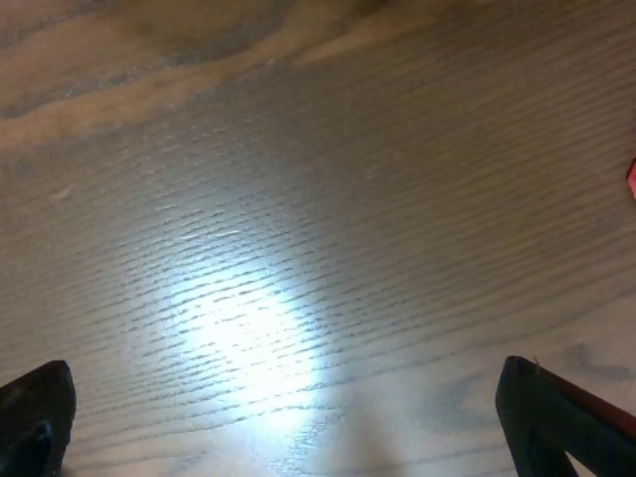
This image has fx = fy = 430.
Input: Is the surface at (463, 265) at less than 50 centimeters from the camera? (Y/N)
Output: Y
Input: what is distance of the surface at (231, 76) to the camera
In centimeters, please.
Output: 17.9
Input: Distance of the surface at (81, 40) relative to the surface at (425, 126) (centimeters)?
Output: 15.1
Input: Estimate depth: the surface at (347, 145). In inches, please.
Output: 7.6
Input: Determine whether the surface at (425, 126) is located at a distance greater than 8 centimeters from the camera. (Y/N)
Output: Y
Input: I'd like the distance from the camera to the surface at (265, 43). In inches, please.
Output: 6.9
